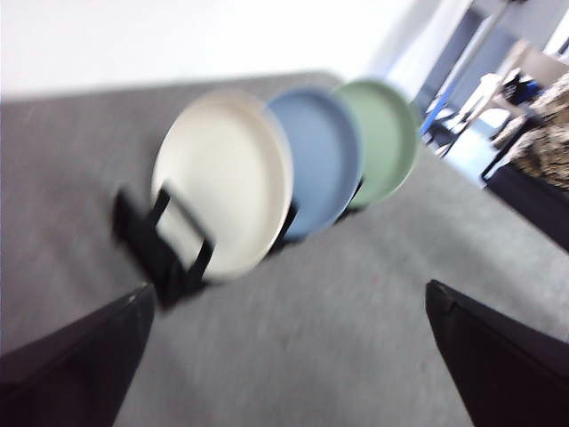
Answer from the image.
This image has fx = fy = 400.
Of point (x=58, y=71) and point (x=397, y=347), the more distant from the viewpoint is point (x=58, y=71).
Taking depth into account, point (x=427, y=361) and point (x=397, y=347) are 1.6 inches apart.
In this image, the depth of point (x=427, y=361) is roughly 20.2 inches.
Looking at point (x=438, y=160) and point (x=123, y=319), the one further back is point (x=438, y=160).
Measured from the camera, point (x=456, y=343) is 4.5 inches away.
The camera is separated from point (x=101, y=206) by 20.8 inches.
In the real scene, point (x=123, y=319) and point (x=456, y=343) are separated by 3.6 inches, point to point.
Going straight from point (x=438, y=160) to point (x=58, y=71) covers 30.4 inches.
